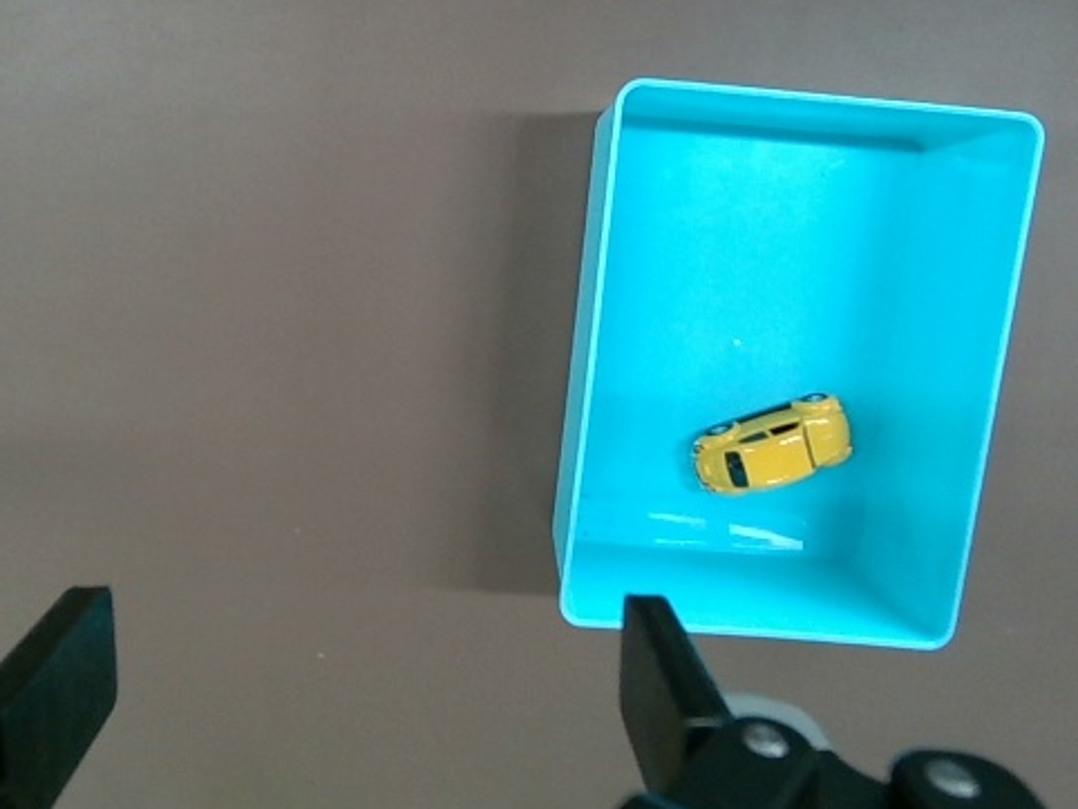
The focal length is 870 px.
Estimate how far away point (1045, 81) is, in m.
0.569
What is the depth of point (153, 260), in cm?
58.5
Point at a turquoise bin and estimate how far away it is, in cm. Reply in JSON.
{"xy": [792, 244], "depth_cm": 58.3}
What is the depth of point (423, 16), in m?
0.562
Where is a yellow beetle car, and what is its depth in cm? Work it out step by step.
Pixel: (768, 450)
Edge pixels: (696, 472), (847, 423)
Size in pixels = √((847 - 696)² + (472 - 423)²) = 159 px
Real size ≈ 10.5 cm
Depth = focal length × real size / size in pixels = 870 × 10.5 / 159 = 57.5 cm
